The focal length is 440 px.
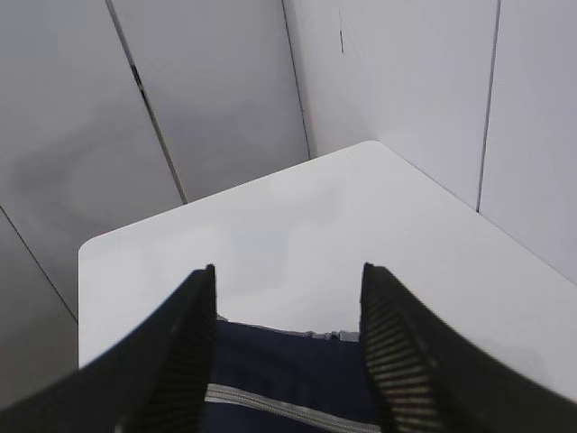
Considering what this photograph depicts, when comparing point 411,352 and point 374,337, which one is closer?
point 411,352

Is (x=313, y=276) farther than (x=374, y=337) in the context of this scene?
Yes

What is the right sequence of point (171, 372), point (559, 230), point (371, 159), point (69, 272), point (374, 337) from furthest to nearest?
point (69, 272), point (371, 159), point (559, 230), point (374, 337), point (171, 372)

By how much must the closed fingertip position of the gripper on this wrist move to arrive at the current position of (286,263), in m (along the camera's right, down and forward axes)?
(-0.005, 0.073, 0.558)

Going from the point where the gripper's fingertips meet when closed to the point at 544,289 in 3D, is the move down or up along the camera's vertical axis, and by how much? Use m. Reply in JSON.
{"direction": "down", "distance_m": 0.087}

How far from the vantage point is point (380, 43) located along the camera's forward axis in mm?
768

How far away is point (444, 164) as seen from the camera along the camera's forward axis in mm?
724

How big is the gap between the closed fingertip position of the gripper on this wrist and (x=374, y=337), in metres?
0.03

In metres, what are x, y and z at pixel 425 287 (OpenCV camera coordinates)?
(0.183, 0.118, 0.599)

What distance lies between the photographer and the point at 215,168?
4.123ft

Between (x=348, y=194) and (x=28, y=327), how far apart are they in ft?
3.29

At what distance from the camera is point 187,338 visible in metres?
0.09

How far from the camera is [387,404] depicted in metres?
0.10

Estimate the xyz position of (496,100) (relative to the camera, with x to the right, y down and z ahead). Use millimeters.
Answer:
(259, -125, 560)

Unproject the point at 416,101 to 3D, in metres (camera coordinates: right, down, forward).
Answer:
(0.207, -0.161, 0.727)

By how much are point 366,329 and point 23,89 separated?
1.06 m

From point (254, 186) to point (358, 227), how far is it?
0.25 meters

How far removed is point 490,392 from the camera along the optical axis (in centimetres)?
6.5

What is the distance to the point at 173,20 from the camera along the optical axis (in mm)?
1016

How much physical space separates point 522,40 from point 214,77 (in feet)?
2.58

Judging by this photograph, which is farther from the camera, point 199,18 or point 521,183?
point 199,18

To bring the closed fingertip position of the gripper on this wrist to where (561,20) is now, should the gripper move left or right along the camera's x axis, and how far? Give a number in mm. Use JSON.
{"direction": "right", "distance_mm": 267}

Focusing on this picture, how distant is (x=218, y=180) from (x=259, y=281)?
0.67 m

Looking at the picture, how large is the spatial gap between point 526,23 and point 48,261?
1.17m

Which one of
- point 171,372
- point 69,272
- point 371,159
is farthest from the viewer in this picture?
point 69,272

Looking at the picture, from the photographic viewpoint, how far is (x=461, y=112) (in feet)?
2.07

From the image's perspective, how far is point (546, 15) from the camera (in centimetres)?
45.0
